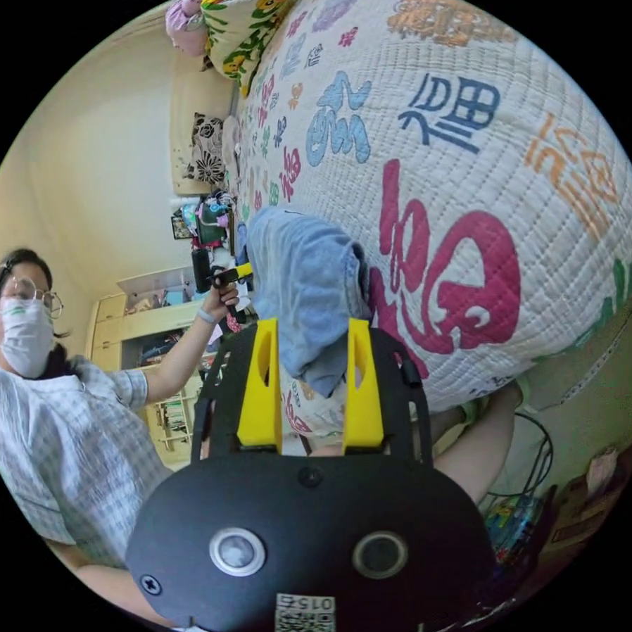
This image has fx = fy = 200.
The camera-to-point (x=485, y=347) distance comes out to 10.5 centimetres.
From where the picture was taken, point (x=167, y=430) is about 186.6 centimetres away.
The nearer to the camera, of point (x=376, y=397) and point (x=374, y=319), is point (x=376, y=397).
